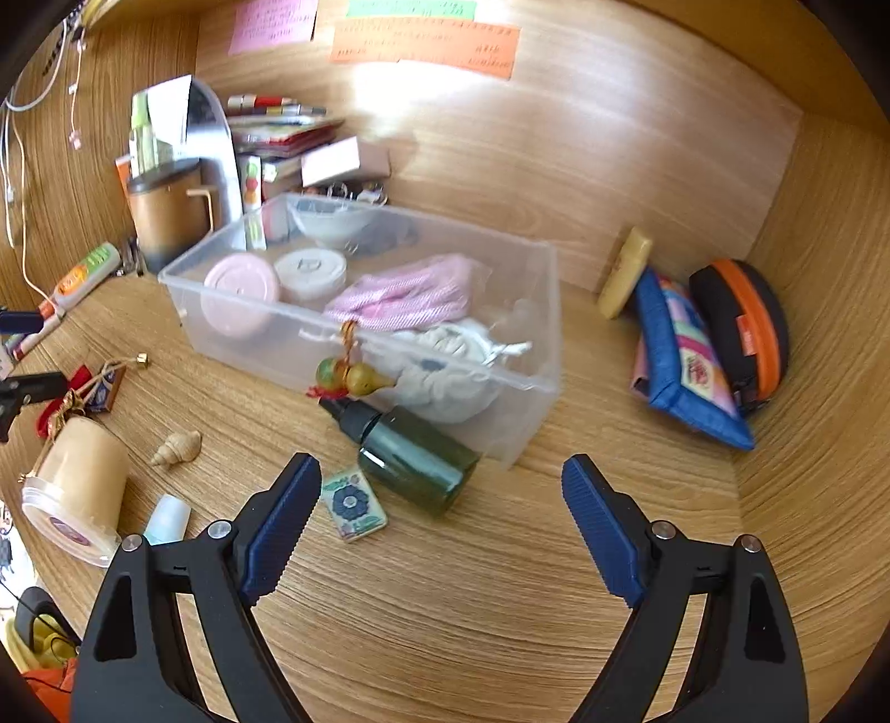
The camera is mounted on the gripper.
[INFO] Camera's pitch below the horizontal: 45 degrees
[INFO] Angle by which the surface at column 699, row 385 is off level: 25 degrees
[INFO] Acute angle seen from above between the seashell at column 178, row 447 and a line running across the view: 53 degrees
